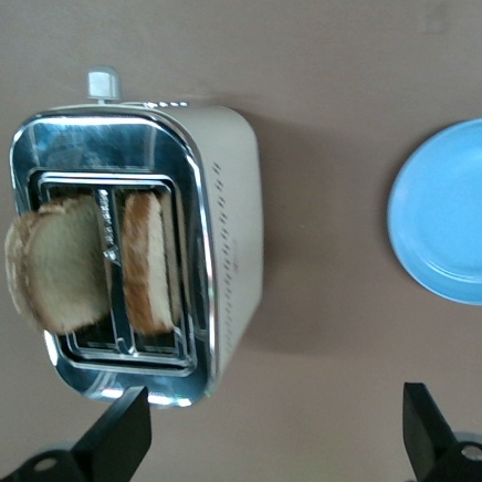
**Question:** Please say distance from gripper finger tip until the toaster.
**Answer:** Roughly 7.5 in.

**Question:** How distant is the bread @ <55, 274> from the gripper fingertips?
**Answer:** Roughly 8.9 in.

